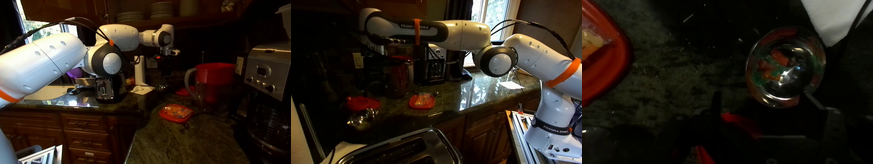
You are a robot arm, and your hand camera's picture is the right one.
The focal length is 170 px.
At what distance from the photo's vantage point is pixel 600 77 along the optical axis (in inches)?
10.28

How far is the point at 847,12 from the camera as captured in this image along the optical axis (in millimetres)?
263

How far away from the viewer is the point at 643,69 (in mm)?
277

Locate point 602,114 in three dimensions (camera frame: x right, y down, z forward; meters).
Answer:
(-0.222, 0.055, 0.292)

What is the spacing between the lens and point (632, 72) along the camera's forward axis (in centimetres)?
27.6

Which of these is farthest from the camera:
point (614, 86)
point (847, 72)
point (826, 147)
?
point (847, 72)

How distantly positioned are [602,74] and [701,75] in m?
0.151

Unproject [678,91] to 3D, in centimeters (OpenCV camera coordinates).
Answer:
(-9.1, 1.6, 29.9)

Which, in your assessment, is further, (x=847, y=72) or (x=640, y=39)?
(x=847, y=72)

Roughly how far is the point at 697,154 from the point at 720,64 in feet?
0.637

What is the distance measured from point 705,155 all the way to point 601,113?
0.205 metres

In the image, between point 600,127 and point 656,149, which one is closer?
point 656,149

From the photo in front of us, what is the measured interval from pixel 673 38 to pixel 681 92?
94 millimetres

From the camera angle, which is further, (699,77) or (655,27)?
(699,77)

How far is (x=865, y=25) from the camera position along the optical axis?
29.8 centimetres

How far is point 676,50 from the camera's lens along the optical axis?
0.900 feet

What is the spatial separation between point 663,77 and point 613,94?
0.088 meters

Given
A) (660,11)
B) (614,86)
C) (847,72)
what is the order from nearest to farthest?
(660,11)
(614,86)
(847,72)

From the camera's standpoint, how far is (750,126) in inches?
12.50

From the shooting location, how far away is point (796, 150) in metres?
0.086

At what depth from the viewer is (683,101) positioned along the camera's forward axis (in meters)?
0.307

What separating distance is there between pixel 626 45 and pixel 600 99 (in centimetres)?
11.1

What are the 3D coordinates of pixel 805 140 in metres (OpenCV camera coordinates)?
(0.043, 0.033, 0.094)
